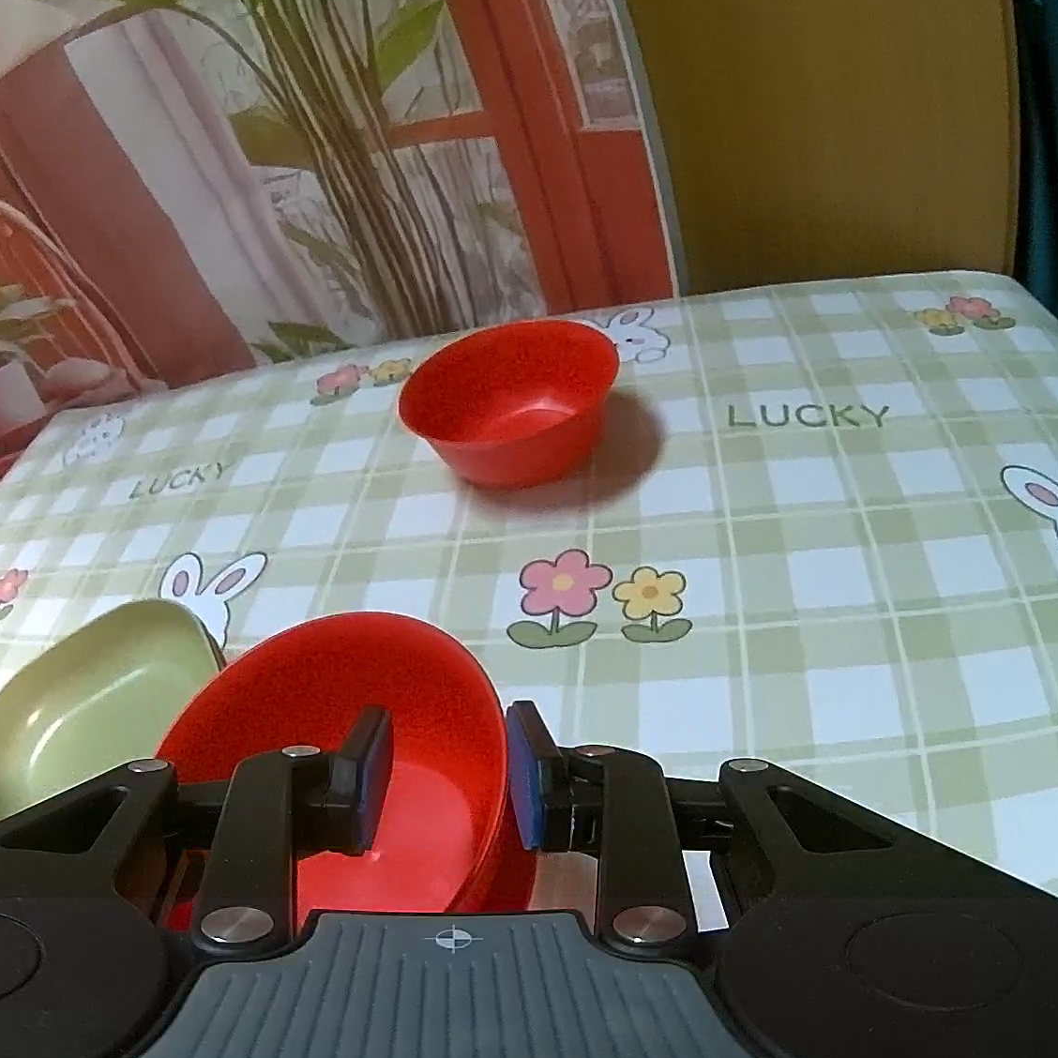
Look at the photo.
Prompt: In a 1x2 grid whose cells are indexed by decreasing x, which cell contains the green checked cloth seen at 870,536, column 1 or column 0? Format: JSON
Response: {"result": "column 0"}

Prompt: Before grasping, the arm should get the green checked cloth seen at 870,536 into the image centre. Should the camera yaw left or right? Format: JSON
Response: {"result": "right"}

